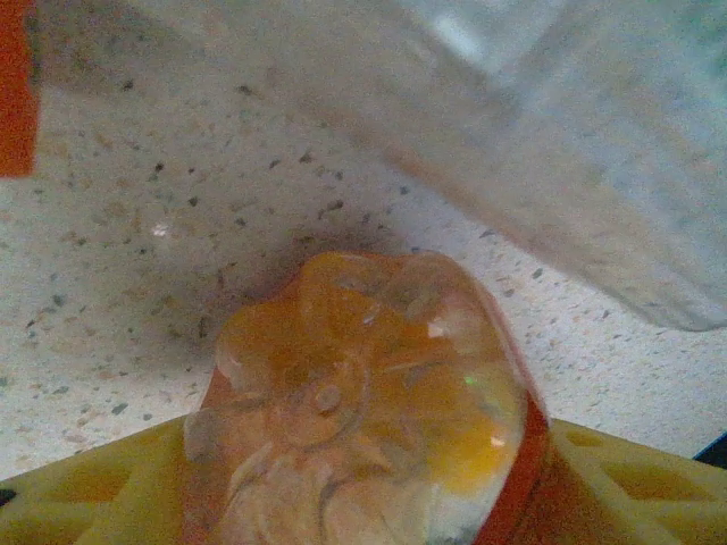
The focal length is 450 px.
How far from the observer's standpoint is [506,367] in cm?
7.5

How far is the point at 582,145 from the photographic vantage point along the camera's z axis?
105mm

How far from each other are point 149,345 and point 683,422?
0.33m

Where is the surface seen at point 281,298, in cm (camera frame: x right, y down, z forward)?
(-1.7, 0.4, 8.8)

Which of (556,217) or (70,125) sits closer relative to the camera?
(70,125)

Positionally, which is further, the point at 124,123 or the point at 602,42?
the point at 602,42

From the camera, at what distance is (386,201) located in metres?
0.09

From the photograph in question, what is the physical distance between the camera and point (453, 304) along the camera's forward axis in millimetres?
80

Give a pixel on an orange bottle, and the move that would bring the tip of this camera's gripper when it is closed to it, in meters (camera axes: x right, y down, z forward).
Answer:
(364, 420), offset (-0.002, -0.012, -0.023)

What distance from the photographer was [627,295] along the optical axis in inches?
6.19

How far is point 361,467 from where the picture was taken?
66mm

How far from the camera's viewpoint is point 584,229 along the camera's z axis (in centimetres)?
12.5

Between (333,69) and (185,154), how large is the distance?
0.092 feet

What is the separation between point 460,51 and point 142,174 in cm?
6.0

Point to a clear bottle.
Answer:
[568, 148]

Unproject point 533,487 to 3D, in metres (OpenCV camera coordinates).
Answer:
(0.028, 0.036, 0.075)

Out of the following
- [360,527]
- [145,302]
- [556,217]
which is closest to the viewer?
[360,527]

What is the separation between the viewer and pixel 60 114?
6.3 centimetres
